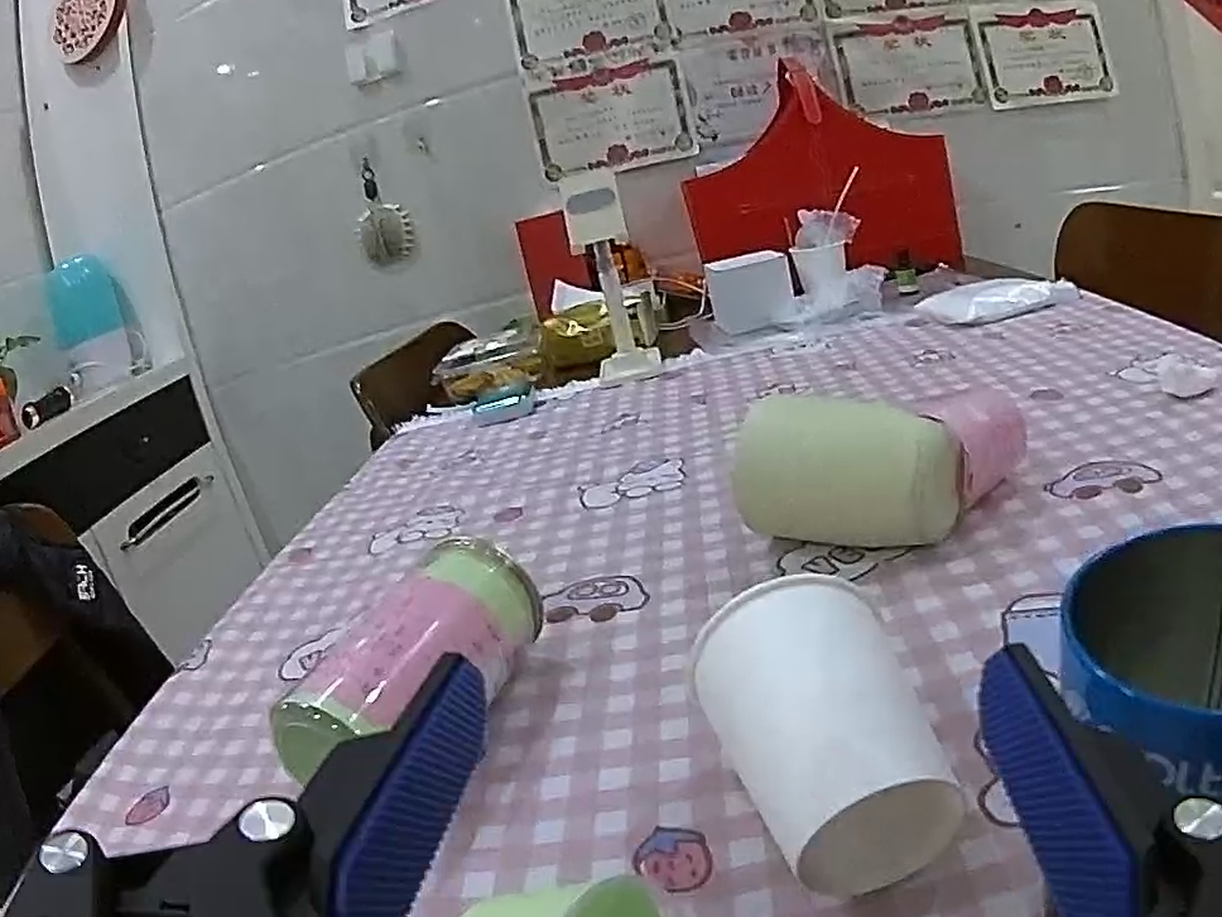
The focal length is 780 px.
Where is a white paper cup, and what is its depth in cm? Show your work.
Location: (809, 702)
Endpoints: (739, 779), (913, 689)
Span in the image = √((913 − 739)² + (779 − 689)²) = 196 px
True span ≈ 5.9 cm
Depth = focal length × true span ÷ span in the image = 780 × 5.9 ÷ 196 = 23.5 cm
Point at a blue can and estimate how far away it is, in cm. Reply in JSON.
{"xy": [1216, 646], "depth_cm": 15.3}
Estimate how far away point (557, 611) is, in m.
0.41
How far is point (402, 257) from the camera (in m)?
1.32
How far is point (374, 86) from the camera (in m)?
1.21
